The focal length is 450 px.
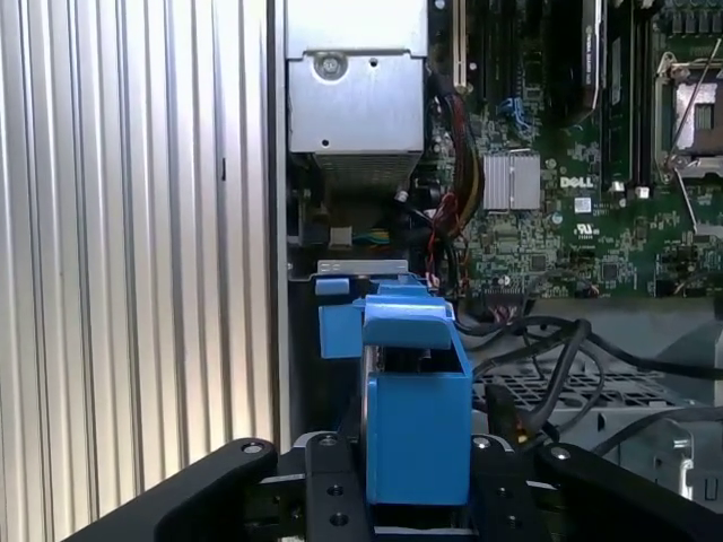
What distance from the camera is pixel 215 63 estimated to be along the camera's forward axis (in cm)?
36.1

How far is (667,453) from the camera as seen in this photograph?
236 mm

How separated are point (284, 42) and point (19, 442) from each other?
37.5 cm

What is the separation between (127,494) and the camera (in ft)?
1.189

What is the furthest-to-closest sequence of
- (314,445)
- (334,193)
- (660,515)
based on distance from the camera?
(334,193), (314,445), (660,515)

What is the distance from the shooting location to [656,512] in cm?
8.0

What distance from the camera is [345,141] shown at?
0.681 ft

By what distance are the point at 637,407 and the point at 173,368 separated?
0.338m

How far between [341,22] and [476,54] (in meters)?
0.183

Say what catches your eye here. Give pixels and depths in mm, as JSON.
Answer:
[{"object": "disk", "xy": [417, 395], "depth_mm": 98}]

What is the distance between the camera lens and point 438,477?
9.6 cm

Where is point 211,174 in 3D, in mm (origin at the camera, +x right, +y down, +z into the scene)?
(-121, -83, 362)

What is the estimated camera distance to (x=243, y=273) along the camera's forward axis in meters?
0.364

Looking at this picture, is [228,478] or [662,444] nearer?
[228,478]

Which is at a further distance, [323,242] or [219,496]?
[323,242]

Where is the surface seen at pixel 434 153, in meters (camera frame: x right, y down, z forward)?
(0.057, -0.096, 0.346)

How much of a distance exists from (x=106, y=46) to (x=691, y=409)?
0.485 meters

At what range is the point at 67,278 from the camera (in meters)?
0.358
